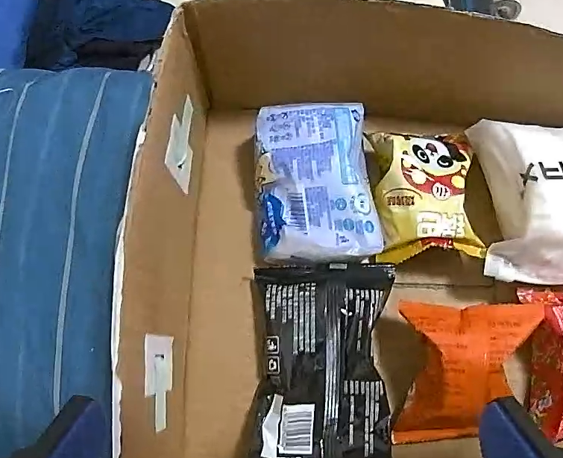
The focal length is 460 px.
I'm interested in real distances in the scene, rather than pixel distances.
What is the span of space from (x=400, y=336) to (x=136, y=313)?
0.536 ft

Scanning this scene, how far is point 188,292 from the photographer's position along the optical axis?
0.27 metres

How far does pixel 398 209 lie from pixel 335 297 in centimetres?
6.4

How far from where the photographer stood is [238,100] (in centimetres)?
29.7

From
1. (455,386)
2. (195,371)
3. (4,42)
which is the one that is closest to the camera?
(455,386)

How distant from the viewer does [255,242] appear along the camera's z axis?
287 mm

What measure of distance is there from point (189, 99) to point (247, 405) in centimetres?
18.4

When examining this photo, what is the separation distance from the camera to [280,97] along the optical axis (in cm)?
29.2

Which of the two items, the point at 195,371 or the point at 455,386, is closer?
the point at 455,386

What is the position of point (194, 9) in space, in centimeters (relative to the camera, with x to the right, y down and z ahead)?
(-4.6, -11.6, 21.9)

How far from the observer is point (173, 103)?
0.23 metres

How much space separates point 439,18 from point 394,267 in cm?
14.8

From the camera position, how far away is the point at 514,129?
10.26 inches

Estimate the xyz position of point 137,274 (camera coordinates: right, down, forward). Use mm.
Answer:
(-63, 19, 193)

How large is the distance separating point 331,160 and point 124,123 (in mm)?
160

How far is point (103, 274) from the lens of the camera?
0.28 metres

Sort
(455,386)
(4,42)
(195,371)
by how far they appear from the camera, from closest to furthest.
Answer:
(455,386) < (195,371) < (4,42)

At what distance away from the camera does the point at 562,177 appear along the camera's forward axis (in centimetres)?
23.8

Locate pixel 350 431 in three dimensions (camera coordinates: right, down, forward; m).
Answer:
(0.039, 0.114, 0.239)

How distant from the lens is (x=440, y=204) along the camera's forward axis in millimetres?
257

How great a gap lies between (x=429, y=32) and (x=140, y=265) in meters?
0.19

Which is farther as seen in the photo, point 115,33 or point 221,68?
point 115,33

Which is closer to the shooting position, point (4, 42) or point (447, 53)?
point (447, 53)
